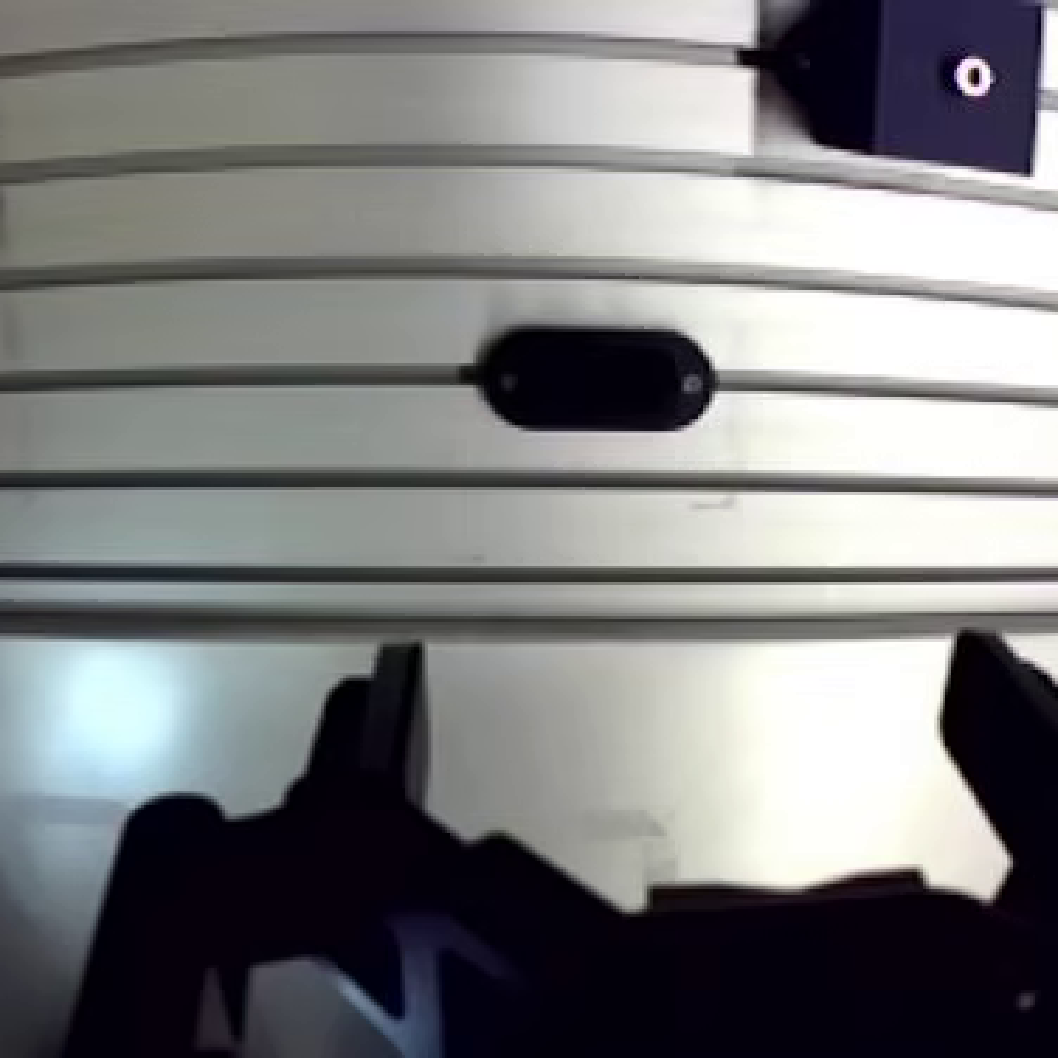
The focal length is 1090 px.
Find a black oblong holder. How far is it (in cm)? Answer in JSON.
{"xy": [600, 381], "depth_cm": 47.3}
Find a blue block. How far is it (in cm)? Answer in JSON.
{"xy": [921, 77], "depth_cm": 36.9}
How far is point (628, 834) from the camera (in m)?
0.59
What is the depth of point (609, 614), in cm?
53.8
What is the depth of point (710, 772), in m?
0.57
